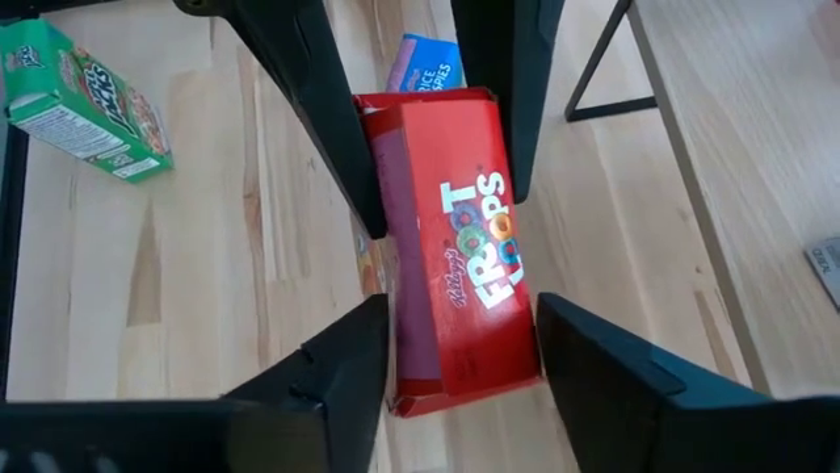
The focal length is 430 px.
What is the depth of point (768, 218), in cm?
21.3
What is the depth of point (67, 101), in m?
0.294
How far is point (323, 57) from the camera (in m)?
0.087
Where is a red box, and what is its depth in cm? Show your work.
Pixel: (467, 359)
Opposite edges: (431, 92), (468, 401)
Apparent span = √((468 − 431)² + (401 − 92)²) = 311 px
Physical span ≈ 6.9 cm
Depth = focal length × physical span ÷ apparent span = 430 × 6.9 ÷ 311 = 9.5 cm
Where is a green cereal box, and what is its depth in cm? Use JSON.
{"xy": [74, 105], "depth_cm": 29.9}
